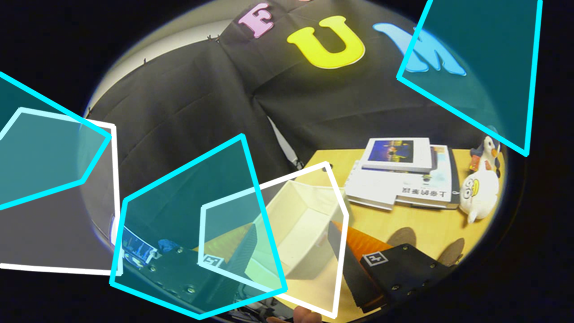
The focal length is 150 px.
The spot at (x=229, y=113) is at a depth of 80.1 cm.
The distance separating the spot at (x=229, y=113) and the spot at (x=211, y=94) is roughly 20.1 cm.
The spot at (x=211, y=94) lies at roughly 70.2 cm from the camera.
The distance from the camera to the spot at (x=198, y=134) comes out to 69.5 cm.
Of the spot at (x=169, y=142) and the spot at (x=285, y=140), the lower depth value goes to the spot at (x=169, y=142).
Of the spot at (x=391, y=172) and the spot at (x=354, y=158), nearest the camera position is the spot at (x=391, y=172).
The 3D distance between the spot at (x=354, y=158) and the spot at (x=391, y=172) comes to 28.4 cm.
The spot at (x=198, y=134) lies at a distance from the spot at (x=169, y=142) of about 18.2 cm.
